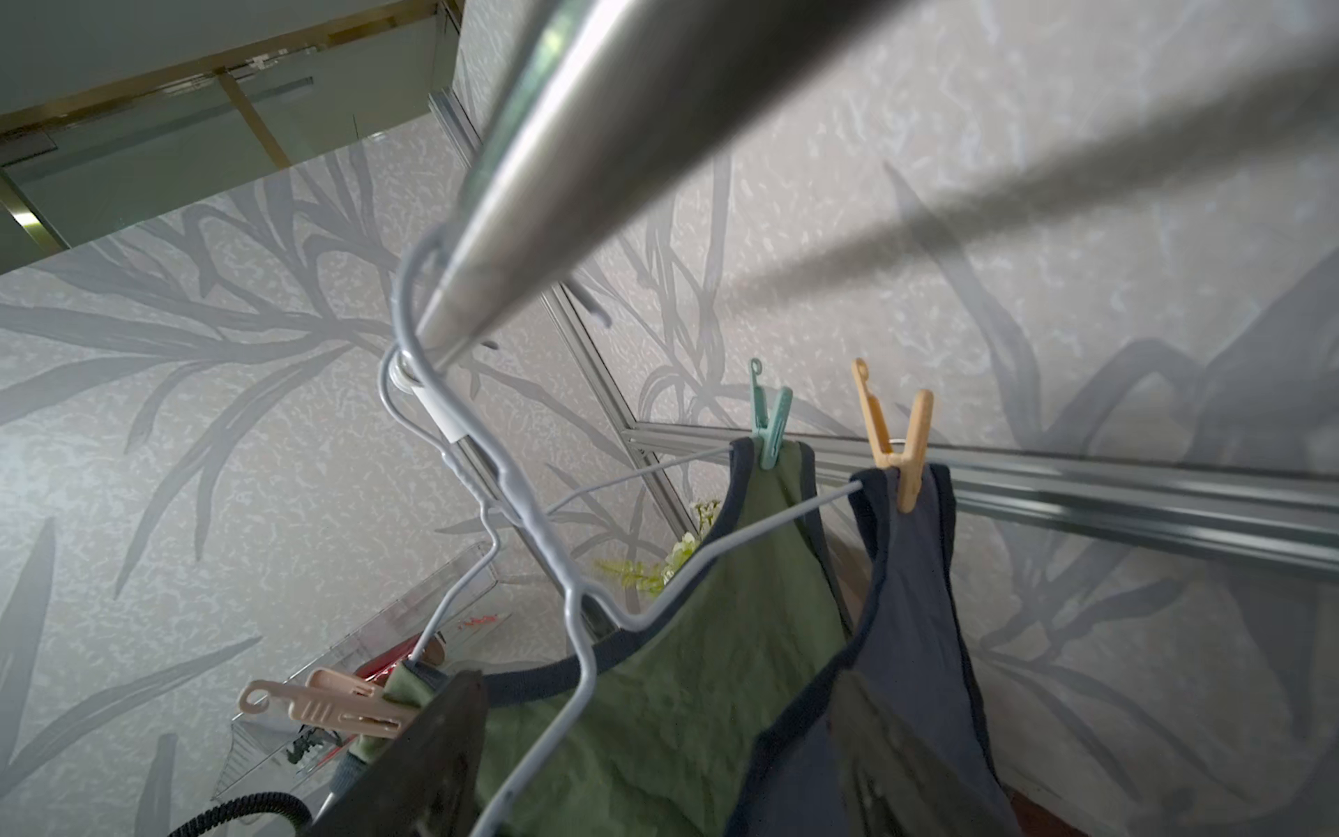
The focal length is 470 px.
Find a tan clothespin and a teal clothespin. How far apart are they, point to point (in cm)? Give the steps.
Tan clothespin: pixel (341, 704), depth ≈ 22.0 cm
Teal clothespin: pixel (769, 431), depth ≈ 33.9 cm
Offset in the image plane ≈ 25.8 cm
Depth offset = 33.9 - 22.0 = 11.9 cm
Straight-line distance = √(offset in the image plane² + depth offset²) = √(25.8² + 11.9²) = 28.4 cm
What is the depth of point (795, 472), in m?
0.35
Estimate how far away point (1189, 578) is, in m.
0.28
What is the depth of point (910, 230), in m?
0.30
